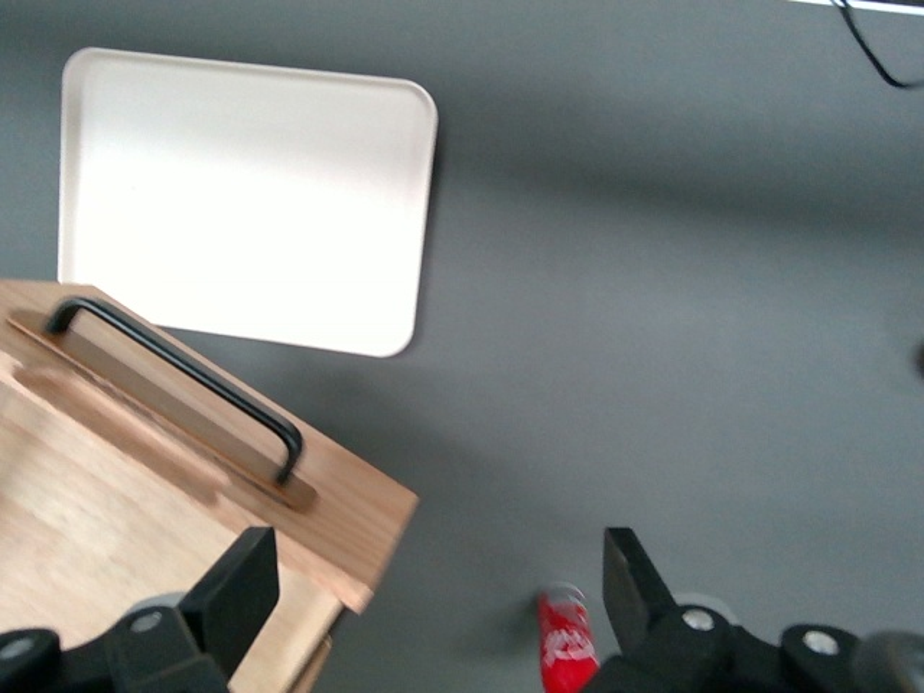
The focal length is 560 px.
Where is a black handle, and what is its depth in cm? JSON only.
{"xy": [65, 311], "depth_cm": 31.6}
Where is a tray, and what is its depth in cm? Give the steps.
Position in the image: (246, 201)
Edge pixels: (61, 184), (425, 221)
Size in pixels = sqrt((425 - 61)^2 + (221 - 184)^2) = 366 px
True size: about 38.3 cm
Distance from the camera = focal length * true size / size in pixels = 560 * 38.3 / 366 = 58.6 cm
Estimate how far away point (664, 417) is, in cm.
56.7
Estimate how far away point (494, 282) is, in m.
0.563
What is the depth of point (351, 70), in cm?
54.8
